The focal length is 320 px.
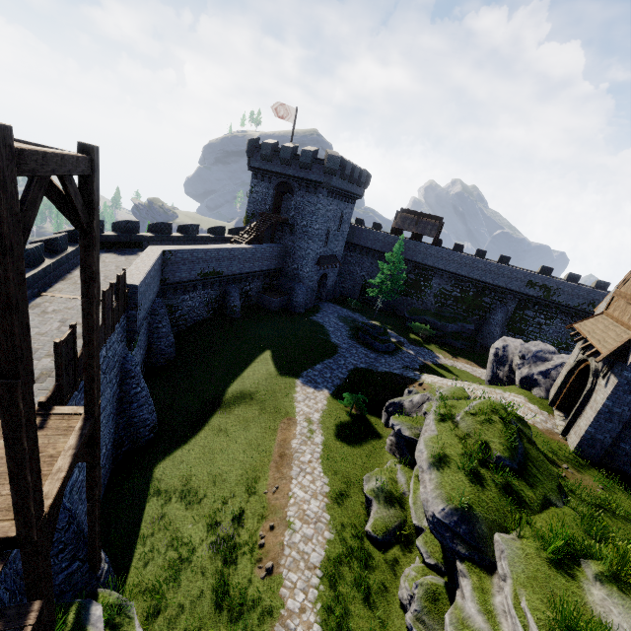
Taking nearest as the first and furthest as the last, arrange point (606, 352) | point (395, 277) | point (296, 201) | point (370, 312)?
point (606, 352) < point (296, 201) < point (395, 277) < point (370, 312)

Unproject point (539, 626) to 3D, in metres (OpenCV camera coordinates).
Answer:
(5.13, 7.12, 7.22)

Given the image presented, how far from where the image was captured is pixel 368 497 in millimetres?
14227

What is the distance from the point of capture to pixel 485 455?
1197cm

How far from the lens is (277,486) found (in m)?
14.7

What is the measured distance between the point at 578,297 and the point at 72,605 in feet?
154

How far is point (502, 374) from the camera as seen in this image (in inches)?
915

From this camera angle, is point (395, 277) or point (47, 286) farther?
point (395, 277)

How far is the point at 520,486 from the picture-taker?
11047 mm

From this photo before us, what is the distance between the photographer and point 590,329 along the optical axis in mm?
16859

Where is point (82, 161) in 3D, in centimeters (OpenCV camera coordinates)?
(-397, -263, 537)

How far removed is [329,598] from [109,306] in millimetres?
13217

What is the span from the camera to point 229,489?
14945mm

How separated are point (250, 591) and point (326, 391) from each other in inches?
494

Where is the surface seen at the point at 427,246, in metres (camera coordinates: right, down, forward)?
(15.07, -9.23, 42.50)

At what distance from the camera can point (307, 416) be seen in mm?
19406

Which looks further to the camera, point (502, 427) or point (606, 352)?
point (606, 352)

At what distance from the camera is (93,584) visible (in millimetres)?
9680

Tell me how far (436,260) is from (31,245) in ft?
133

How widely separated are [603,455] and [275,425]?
1639 centimetres

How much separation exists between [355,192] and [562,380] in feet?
96.8

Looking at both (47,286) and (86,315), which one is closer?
(86,315)

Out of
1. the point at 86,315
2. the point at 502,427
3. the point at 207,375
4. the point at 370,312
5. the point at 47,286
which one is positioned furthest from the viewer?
the point at 370,312
